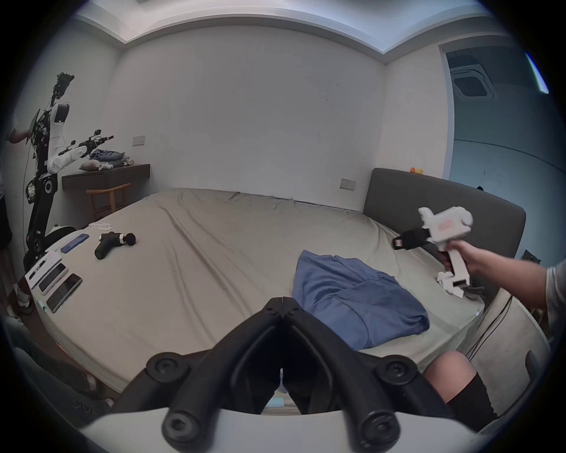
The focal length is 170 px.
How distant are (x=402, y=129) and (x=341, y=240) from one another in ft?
4.195

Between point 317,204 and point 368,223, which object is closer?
point 368,223

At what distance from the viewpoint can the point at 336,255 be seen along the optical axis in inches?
26.44

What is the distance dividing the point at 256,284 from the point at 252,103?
4.794 feet

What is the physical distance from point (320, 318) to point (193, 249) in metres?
0.458

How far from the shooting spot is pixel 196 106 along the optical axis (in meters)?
1.118

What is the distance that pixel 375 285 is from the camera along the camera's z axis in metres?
0.485

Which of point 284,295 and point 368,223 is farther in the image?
point 368,223

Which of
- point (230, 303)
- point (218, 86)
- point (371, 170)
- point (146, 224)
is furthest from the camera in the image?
point (371, 170)

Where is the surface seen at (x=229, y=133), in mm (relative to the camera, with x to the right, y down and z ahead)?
(-471, -823, 1269)

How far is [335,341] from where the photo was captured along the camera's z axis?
61mm

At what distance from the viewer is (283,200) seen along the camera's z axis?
4.817 feet

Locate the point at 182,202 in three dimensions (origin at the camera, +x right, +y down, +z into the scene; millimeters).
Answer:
(-671, -164, 988)

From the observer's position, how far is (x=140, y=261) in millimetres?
397

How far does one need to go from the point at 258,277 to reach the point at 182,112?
1603mm

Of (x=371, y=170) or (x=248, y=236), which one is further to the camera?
(x=371, y=170)

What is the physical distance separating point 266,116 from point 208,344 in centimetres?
156.1

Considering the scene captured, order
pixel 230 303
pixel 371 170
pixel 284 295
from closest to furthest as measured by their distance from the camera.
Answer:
pixel 230 303 < pixel 284 295 < pixel 371 170

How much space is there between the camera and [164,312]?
0.276 metres

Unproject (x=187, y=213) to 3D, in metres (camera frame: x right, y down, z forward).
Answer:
(-0.533, -0.080, 0.838)

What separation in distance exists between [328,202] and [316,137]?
0.641 m

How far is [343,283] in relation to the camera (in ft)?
1.597

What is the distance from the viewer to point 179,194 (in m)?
1.165
